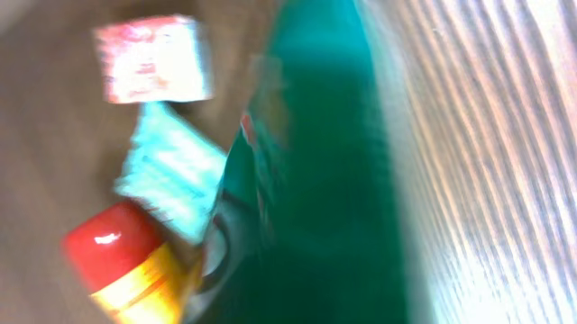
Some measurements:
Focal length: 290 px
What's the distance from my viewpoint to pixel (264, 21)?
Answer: 20.6cm
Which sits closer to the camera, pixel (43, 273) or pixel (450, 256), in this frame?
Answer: pixel (450, 256)
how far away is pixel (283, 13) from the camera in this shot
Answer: 20.1cm
